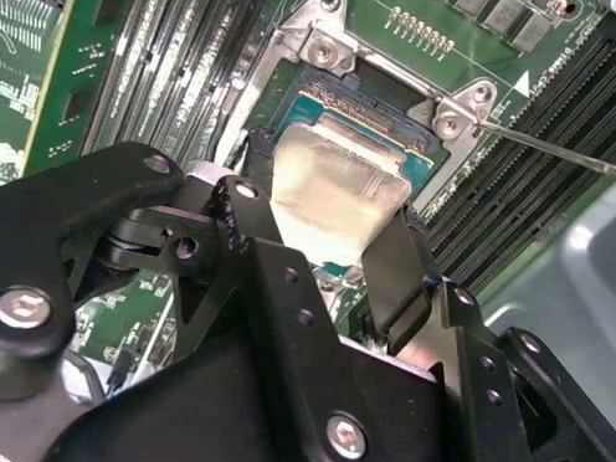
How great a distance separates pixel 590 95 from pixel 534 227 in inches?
2.03

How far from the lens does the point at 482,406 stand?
0.082m

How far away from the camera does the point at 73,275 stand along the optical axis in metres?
0.084

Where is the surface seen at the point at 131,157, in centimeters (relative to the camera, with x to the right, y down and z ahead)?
(-3.7, -1.5, 10.2)

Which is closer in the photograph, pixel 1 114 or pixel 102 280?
pixel 102 280

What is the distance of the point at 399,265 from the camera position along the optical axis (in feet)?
0.457

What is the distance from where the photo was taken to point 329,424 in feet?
0.205

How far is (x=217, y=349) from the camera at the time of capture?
0.074 m

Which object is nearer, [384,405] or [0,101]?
[384,405]

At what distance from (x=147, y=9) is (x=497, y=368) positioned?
0.424ft

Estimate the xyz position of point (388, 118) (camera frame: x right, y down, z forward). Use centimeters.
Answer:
(2.5, -3.5, 15.6)

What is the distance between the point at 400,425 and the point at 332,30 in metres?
0.109

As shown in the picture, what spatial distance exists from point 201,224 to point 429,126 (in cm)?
8.8

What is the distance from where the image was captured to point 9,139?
16.4 centimetres

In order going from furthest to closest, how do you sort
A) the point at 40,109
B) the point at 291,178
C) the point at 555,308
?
the point at 555,308, the point at 291,178, the point at 40,109

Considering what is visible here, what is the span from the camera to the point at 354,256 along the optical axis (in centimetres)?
16.1

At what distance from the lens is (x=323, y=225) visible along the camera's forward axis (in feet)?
0.505

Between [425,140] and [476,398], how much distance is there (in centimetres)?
9.7

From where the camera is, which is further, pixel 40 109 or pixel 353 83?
pixel 353 83

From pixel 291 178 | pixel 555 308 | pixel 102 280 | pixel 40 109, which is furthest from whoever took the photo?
pixel 555 308

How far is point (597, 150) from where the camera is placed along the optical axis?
16.7 centimetres

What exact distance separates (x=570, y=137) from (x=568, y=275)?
51 mm

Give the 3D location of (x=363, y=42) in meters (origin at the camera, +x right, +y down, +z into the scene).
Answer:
(0.016, -0.056, 0.146)
